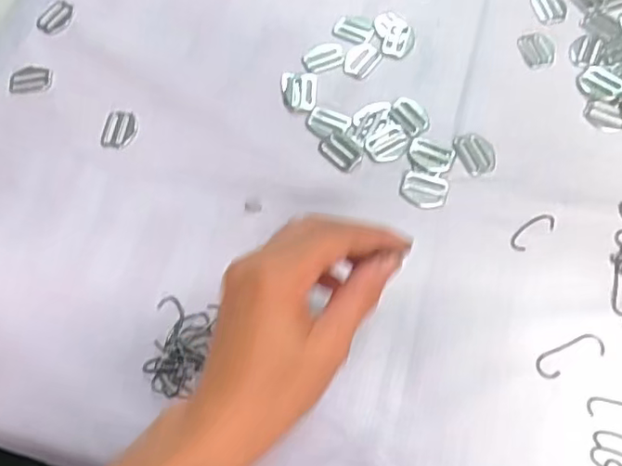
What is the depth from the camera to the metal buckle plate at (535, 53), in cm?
46.7
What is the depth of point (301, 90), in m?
0.46
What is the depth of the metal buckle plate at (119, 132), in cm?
44.7
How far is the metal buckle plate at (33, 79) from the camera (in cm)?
46.6
